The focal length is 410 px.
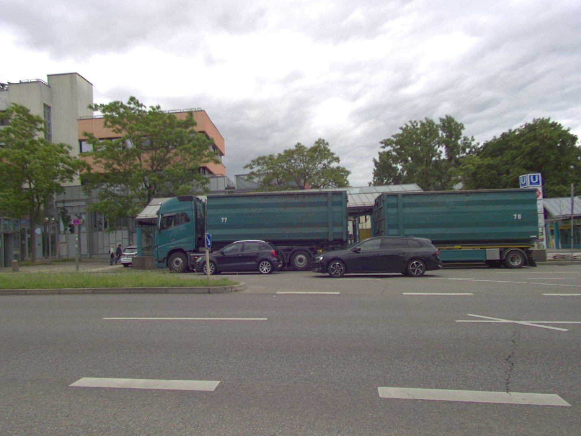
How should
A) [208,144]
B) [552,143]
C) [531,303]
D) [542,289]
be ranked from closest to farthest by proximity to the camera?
[531,303] → [542,289] → [208,144] → [552,143]

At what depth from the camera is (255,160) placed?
34.9m

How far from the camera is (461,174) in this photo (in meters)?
56.9

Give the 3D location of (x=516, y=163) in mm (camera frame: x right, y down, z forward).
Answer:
(29165, -6823, 54489)

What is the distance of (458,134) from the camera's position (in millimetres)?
63116

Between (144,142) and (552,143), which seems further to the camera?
(552,143)

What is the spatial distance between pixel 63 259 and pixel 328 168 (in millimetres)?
24923

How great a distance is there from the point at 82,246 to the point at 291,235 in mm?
29626

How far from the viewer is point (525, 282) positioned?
38.8 feet

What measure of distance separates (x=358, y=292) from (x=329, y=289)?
2.50 ft

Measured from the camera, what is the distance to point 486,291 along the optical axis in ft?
31.8

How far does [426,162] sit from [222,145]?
33.4 meters

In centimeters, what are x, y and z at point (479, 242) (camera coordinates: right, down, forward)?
(912, 117, 2026)

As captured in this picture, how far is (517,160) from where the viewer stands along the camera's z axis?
54305 millimetres

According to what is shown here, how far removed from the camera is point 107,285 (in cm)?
1080

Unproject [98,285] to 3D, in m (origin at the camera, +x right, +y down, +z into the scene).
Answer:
(-5.29, 1.79, 10.87)

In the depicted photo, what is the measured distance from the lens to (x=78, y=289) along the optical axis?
34.4 ft

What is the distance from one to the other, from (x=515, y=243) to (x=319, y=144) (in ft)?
58.9

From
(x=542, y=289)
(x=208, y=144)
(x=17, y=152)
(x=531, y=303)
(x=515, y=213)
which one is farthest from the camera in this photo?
(x=208, y=144)

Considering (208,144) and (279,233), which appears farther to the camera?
(208,144)

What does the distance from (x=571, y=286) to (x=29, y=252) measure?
140 feet

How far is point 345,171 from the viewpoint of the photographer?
3400 cm

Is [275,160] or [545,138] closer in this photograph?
[275,160]
